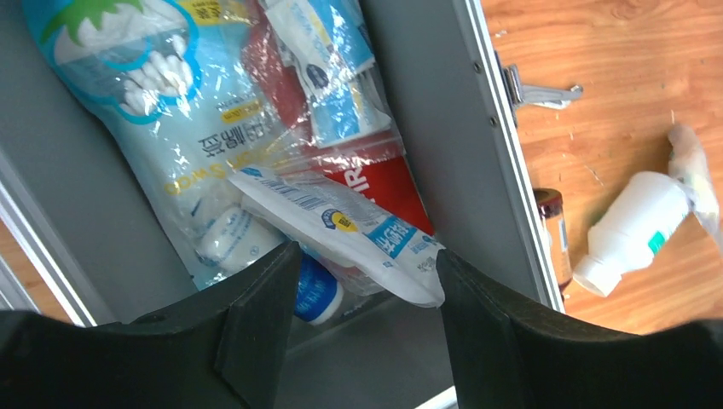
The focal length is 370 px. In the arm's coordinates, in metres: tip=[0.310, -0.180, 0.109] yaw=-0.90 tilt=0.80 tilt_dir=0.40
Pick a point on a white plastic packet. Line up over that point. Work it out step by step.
White plastic packet: pixel (375, 251)
Going straight down, the gripper lands at: (359, 248)
Gap right in the picture ≈ 0.007 m
Gap up in the picture ≈ -0.002 m
Picture right, in the arm's axes = (cos(yaw), sin(yaw)) = (cos(-0.90), sin(-0.90)) = (0.622, -0.783)
Picture up, in the arm's axes = (-sin(yaw), cos(yaw)) = (0.783, 0.622)
Move = gap right * picture right + gap up * picture up = 0.007 * (0.622, -0.783) + (-0.002) * (0.783, 0.622) = (0.003, -0.007) m
Target = tip + move = (0.310, -0.180) + (0.003, -0.007) = (0.313, -0.187) m
Length of the move = sqrt(0.003^2 + (-0.007)^2) = 0.008 m
Lined up before moving (within 0.02 m)? 0.008 < 0.02, so yes
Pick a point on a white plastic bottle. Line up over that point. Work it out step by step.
White plastic bottle: pixel (649, 210)
Going straight down, the gripper lands at: (359, 248)
Gap right in the picture ≈ 0.233 m
Gap up in the picture ≈ 0.007 m
Picture right, in the arm's axes = (cos(yaw), sin(yaw)) = (cos(-0.90), sin(-0.90)) = (0.622, -0.783)
Picture up, in the arm's axes = (-sin(yaw), cos(yaw)) = (0.783, 0.622)
Move = gap right * picture right + gap up * picture up = 0.233 * (0.622, -0.783) + 0.007 * (0.783, 0.622) = (0.150, -0.178) m
Target = tip + move = (0.310, -0.180) + (0.150, -0.178) = (0.460, -0.358) m
Length of the move = sqrt(0.150^2 + (-0.178)^2) = 0.233 m
Lined up before moving (within 0.02 m)? 0.233 >= 0.02, so no
